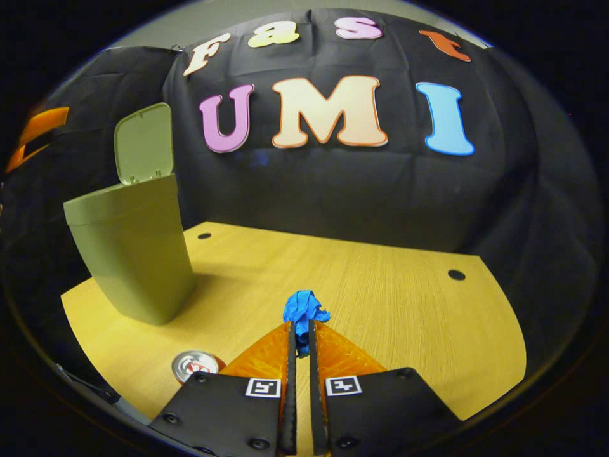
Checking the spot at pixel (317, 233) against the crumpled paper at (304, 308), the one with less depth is the crumpled paper at (304, 308).
